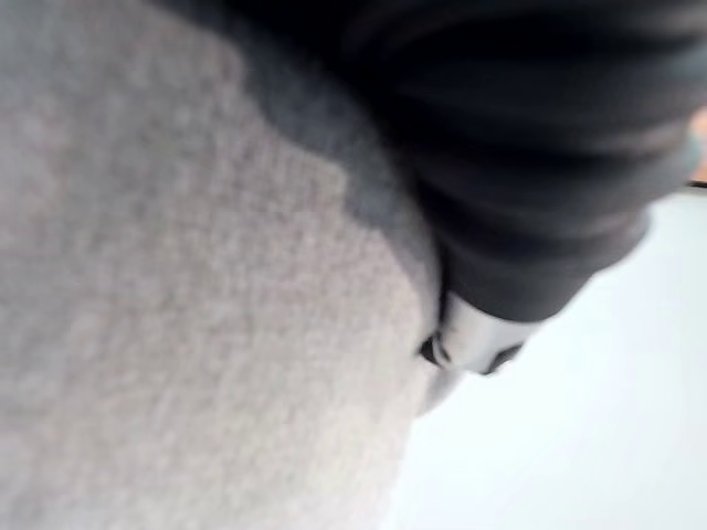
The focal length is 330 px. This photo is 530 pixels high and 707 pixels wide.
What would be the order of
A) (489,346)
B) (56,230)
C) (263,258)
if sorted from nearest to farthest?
(56,230) → (263,258) → (489,346)

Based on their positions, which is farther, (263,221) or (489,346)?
(489,346)

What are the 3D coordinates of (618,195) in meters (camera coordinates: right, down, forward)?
(0.041, -0.013, 0.054)

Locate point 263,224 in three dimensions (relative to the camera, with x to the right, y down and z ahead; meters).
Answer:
(-0.020, -0.010, 0.067)

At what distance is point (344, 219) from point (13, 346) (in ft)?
0.19

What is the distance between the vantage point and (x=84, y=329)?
0.171 ft

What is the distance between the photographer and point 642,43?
0.04 metres

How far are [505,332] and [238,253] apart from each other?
0.07 metres

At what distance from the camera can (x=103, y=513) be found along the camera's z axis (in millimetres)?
55

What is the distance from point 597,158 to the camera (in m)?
0.05

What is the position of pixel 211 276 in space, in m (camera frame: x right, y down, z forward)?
(-0.029, 0.000, 0.064)

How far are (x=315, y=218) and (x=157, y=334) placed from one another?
1.78 inches

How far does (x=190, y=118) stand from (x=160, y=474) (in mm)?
90

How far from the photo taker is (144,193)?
5.3cm

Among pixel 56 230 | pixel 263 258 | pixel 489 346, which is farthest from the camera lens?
pixel 489 346

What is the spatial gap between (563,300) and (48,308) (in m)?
0.11

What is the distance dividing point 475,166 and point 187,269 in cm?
5.5

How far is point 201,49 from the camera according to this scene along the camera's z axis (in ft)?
0.17

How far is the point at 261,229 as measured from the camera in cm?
6.7

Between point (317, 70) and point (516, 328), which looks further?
point (516, 328)

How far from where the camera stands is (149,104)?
5.1 centimetres

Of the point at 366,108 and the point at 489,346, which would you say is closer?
the point at 366,108

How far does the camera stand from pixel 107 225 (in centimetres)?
5.2
